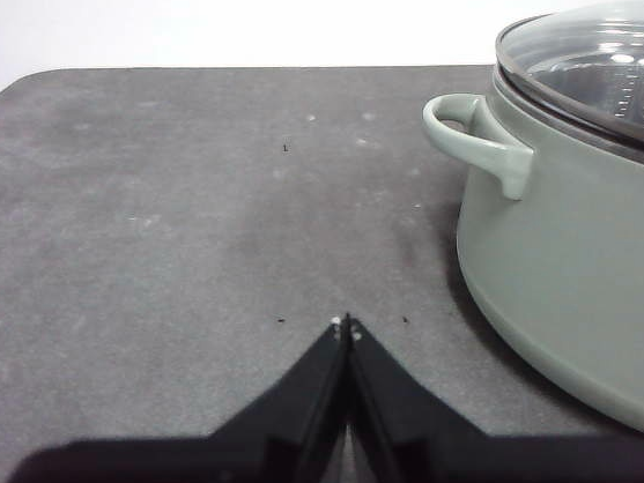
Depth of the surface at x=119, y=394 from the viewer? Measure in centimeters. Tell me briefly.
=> Depth: 26.6 centimeters.
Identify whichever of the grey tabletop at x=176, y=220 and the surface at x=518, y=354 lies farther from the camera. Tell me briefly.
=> The grey tabletop at x=176, y=220, I'd say.
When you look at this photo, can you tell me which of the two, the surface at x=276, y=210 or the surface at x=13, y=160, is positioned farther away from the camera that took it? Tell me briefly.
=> The surface at x=13, y=160, by depth.
